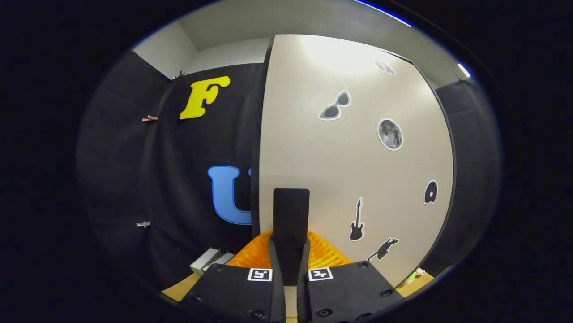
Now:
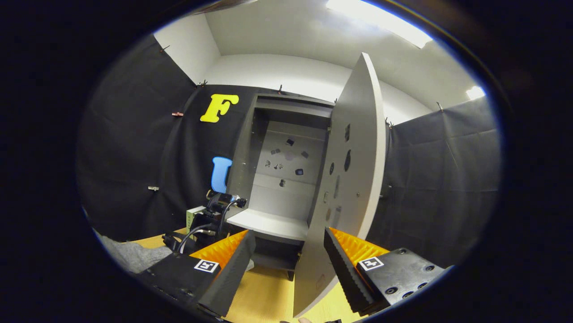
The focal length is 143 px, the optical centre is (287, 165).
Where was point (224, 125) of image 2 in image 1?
[215, 119]
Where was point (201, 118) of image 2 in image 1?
[181, 115]
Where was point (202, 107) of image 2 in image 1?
[181, 102]
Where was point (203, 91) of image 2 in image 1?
[181, 83]
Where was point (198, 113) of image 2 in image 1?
[177, 110]
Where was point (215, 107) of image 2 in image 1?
[199, 97]
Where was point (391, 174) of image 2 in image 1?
hidden
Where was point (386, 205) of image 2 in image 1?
hidden
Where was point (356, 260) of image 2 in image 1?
on the gripper
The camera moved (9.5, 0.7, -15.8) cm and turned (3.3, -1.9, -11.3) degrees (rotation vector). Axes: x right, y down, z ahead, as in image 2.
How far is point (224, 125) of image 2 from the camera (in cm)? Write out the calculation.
In image 1: (215, 119)
Lens distortion: too large to triangulate
Depth ≈ 62.9 cm
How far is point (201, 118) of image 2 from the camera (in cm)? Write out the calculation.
In image 1: (181, 115)
Lens distortion: too large to triangulate
Depth ≈ 59.6 cm
